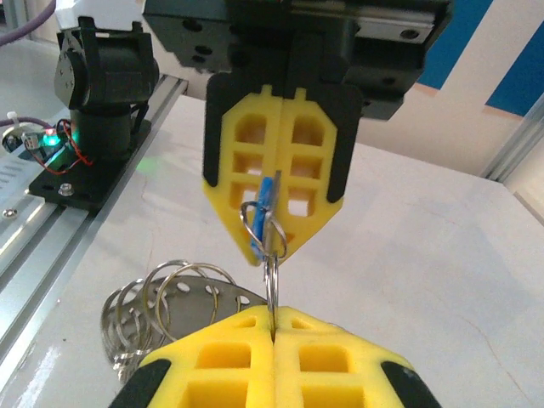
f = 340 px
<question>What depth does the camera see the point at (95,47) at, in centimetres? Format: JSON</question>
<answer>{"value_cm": 29.2}</answer>
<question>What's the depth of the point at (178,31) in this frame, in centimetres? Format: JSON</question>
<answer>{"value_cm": 11.5}</answer>
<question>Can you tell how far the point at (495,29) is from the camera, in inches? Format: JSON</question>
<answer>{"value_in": 23.7}</answer>
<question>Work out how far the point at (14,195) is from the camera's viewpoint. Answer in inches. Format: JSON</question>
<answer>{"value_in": 12.6}</answer>
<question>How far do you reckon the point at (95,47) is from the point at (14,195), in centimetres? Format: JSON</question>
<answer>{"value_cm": 16.3}</answer>
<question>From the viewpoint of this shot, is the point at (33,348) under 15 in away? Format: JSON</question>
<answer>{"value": true}</answer>
